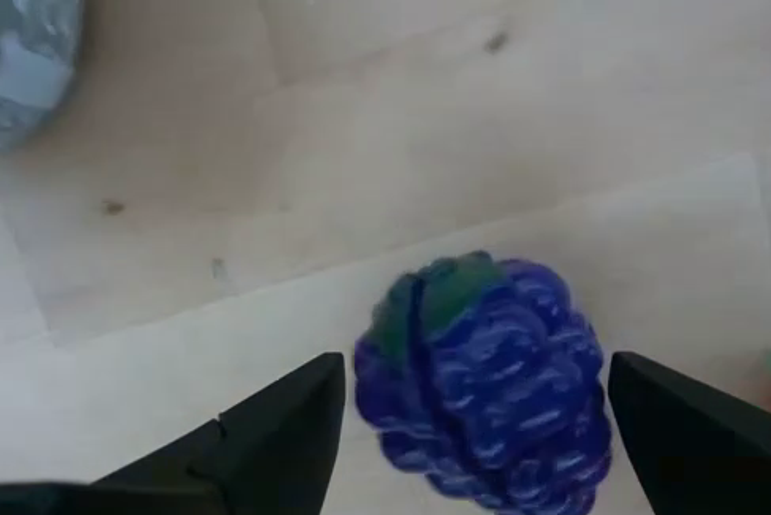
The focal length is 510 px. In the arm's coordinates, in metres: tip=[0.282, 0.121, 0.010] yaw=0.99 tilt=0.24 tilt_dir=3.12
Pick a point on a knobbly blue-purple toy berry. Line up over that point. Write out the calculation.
Knobbly blue-purple toy berry: at (488, 389)
Spot straight below the gripper: (482, 379)
Offset right in the picture: about 0.002 m
Offset up in the picture: about 0.004 m
Picture right, in the arm's axes = (cos(yaw), sin(yaw)) = (cos(0.99), sin(0.99)) = (0.549, 0.836)
Picture up, in the arm's axes = (-sin(yaw), cos(yaw)) = (-0.836, 0.549)
Move = offset right * picture right + offset up * picture up = 0.002 * (0.549, 0.836) + 0.004 * (-0.836, 0.549) = (-0.002, 0.004) m
Goal = tip + move = (0.282, 0.121) + (-0.002, 0.004) = (0.280, 0.125) m
Distance to move = sqrt((-0.002)^2 + 0.004^2) = 0.004 m
Lined up already (within 0.02 m)? 0.004 < 0.02, so yes
